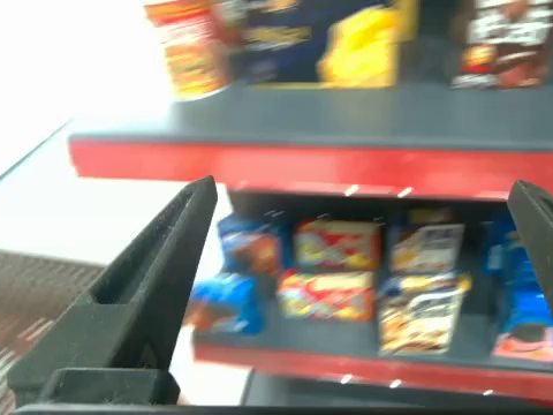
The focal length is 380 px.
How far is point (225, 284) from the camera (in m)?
0.577
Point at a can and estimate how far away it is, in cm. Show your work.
Pixel: (183, 19)
Endpoints: (164, 53), (219, 33)
Apparent size = √((219 − 164)² + (53 − 33)²) = 59 px
True size ≈ 5.8 cm
Depth = focal length × true size ÷ apparent size = 380 × 5.8 ÷ 59 = 37.4 cm
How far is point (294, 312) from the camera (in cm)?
63.5
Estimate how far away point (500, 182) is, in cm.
31.4
